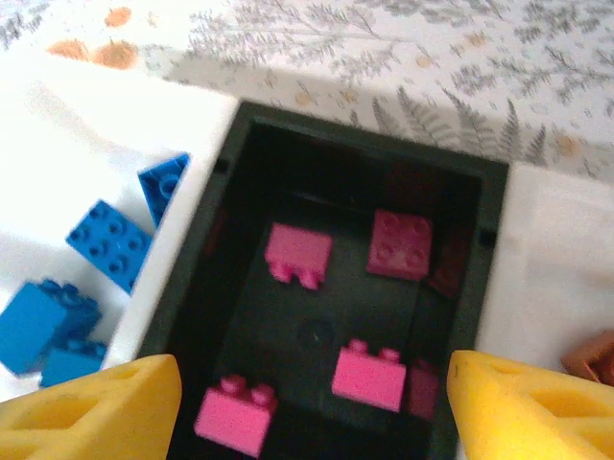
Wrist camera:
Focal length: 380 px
The black tray at (317, 316) is at a depth of 21cm.
By my estimate, point (551, 335) is 20cm from the camera.
The photo places point (302, 305) at a depth of 22cm.
